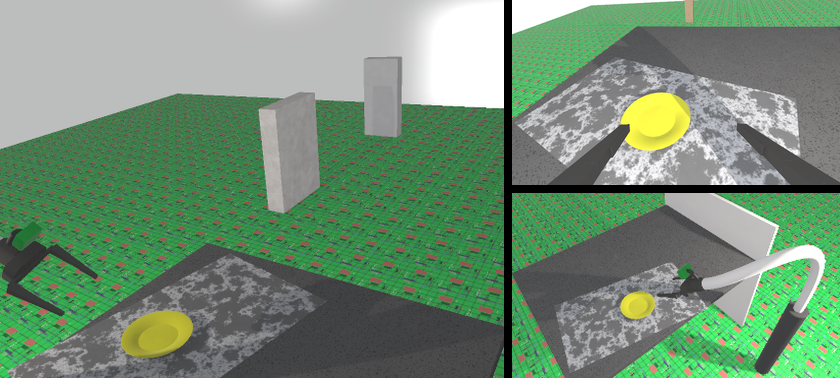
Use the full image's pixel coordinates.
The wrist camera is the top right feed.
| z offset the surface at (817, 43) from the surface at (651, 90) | 10 centimetres. |
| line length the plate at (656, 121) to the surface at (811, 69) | 46 centimetres. |
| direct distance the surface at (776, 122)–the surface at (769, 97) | 8 centimetres. |
